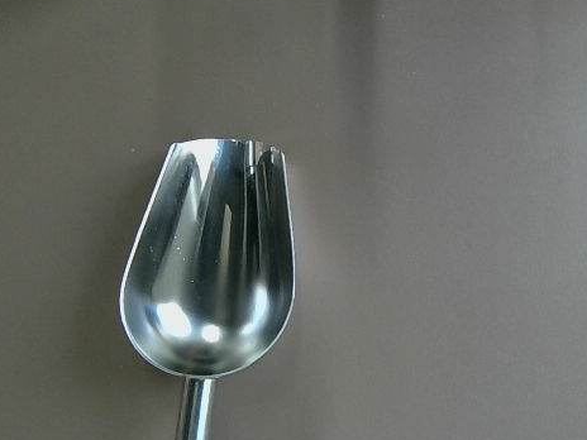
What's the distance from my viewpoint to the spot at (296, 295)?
Maybe 35.8 cm.

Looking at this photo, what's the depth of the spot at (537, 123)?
Somewhere near 35.2 cm.

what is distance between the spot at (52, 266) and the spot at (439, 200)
About 24.6 cm apart.

